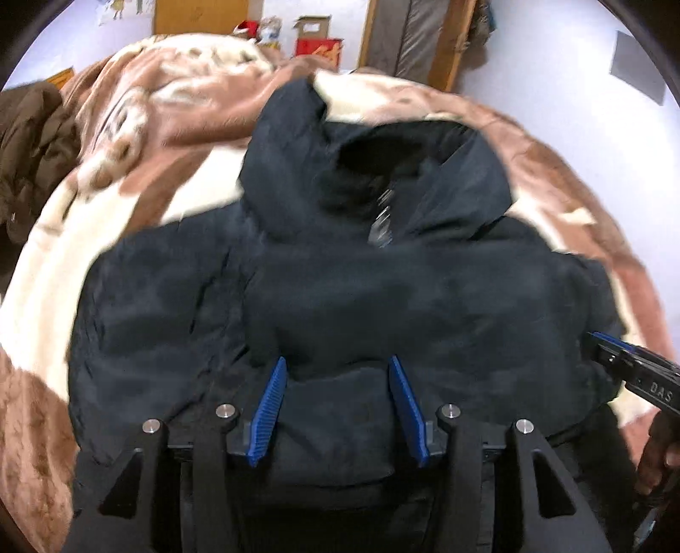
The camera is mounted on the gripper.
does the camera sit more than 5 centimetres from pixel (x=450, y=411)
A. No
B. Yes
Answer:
B
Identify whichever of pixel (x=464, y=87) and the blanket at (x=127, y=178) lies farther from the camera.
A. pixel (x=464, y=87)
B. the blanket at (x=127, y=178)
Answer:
A
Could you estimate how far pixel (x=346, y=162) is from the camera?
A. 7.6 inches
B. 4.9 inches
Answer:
A
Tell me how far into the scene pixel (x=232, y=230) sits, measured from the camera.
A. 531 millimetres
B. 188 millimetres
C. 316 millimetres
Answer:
B
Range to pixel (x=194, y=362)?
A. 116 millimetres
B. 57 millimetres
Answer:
A
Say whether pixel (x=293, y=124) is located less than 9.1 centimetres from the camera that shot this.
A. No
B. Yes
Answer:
A
